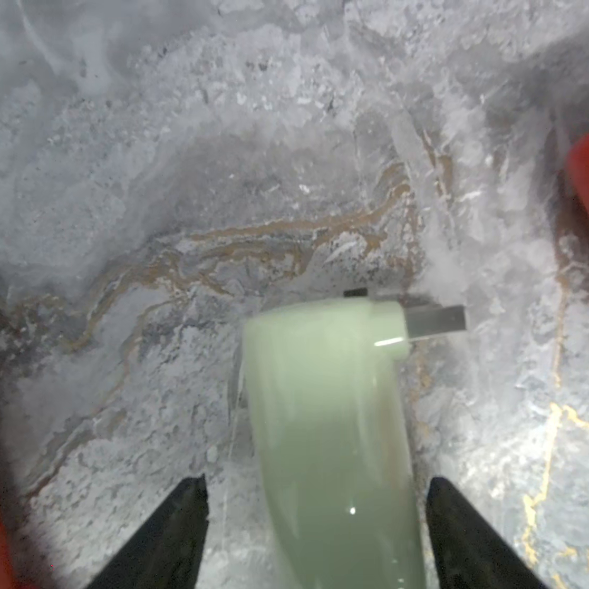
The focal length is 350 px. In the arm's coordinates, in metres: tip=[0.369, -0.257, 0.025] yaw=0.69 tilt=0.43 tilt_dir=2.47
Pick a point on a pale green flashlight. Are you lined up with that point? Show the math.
Pale green flashlight: at (332, 416)
Where the gripper would land: (316, 499)
Error right in the picture ≈ 0.005 m
Error up in the picture ≈ 0.026 m
Picture right, in the arm's axes = (cos(yaw), sin(yaw)) = (cos(0.69), sin(0.69)) = (0.771, 0.637)
Picture up, in the arm's axes = (-sin(yaw), cos(yaw)) = (-0.637, 0.771)
Move = error right × picture right + error up × picture up = 0.005 × (0.771, 0.637) + 0.026 × (-0.637, 0.771) = (-0.013, 0.023) m
Goal = tip + move = (0.369, -0.257) + (-0.013, 0.023) = (0.356, -0.234) m
Distance to move = √((-0.013)² + 0.023²) = 0.026 m
Lined up (within 0.02 m)? 0.026 ≥ 0.02, so no
